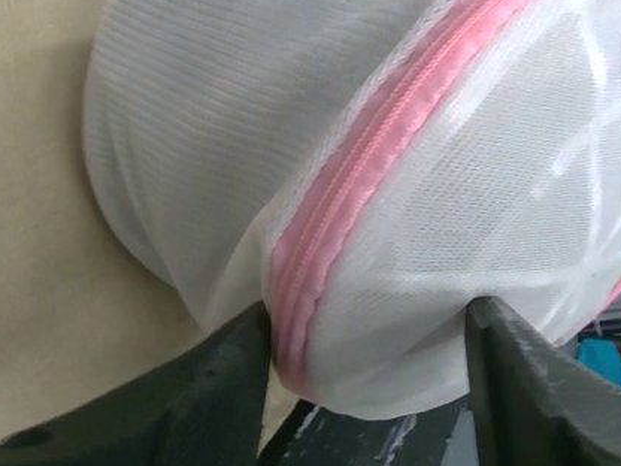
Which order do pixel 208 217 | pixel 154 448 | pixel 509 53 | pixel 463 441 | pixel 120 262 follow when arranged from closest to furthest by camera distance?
pixel 154 448 < pixel 509 53 < pixel 208 217 < pixel 120 262 < pixel 463 441

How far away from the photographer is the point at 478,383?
0.128 meters

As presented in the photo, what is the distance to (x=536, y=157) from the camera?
123 mm

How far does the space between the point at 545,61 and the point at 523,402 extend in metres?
0.065

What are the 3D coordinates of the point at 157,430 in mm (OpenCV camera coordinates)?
(-18, 24, 83)

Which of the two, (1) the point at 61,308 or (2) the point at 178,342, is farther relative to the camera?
(2) the point at 178,342

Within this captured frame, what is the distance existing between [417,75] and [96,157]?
12.7 centimetres

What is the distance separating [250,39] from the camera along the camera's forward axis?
15.4 cm

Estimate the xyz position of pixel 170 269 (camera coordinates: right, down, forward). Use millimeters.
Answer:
(-37, 10, 186)

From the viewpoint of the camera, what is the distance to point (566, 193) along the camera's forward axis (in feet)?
0.431

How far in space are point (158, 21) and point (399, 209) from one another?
97mm

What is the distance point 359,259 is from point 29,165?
5.54 inches

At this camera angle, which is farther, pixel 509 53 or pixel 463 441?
pixel 463 441

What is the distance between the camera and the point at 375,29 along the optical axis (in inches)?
5.02

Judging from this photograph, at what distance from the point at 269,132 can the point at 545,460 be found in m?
0.091

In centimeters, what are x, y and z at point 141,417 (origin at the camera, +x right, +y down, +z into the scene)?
(-2.1, 2.4, 8.8)

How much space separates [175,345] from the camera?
0.841ft

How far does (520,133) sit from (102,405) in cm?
8.5

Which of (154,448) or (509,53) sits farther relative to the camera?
(509,53)

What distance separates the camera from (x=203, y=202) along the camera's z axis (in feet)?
0.533

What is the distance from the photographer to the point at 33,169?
21.8 centimetres

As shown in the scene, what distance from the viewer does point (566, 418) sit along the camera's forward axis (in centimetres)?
7.8

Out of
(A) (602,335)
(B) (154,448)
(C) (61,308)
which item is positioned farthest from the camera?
(A) (602,335)
